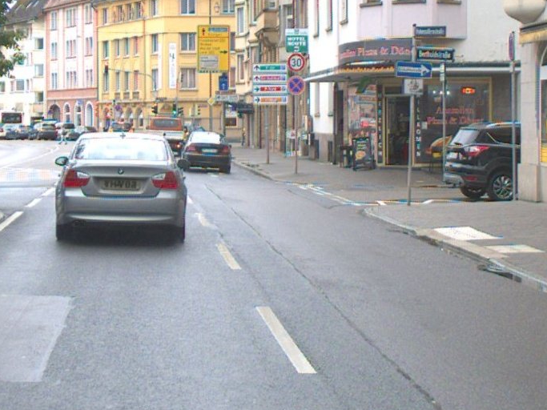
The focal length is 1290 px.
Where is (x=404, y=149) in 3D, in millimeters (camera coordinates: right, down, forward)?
(4619, -1893, 46110)

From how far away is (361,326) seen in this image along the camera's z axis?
10297 mm

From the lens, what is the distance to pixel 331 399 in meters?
7.50

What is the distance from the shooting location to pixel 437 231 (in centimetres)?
2016

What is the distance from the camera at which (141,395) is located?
742cm

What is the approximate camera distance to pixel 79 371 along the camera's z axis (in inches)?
323

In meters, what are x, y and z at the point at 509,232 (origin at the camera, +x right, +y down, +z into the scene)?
(3.48, 0.38, 19.54)

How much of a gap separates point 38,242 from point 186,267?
303 cm

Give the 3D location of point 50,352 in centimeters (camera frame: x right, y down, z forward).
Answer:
(-152, 96, 882)

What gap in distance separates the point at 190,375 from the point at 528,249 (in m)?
9.62

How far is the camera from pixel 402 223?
71.9 ft

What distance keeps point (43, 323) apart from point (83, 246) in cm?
646

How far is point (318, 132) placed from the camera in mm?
56034

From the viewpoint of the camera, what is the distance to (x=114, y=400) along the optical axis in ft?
23.9

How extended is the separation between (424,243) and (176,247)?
3967 millimetres

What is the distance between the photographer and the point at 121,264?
1396 centimetres

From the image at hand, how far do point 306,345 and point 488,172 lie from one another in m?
20.3

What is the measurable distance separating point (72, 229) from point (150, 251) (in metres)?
1.30
